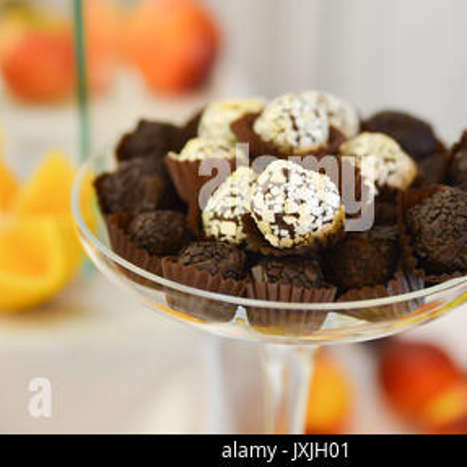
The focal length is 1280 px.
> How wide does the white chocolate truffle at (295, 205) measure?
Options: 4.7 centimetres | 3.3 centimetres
3.3 centimetres
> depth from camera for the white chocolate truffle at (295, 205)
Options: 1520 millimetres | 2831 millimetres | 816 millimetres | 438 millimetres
438 millimetres
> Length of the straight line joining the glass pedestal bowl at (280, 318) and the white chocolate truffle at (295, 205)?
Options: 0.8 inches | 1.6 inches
1.6 inches
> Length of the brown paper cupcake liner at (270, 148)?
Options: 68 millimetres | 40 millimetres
40 millimetres
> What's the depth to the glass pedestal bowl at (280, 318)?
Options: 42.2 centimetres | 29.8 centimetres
42.2 centimetres
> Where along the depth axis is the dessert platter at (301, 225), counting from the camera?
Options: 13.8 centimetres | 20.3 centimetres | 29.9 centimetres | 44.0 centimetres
44.0 centimetres
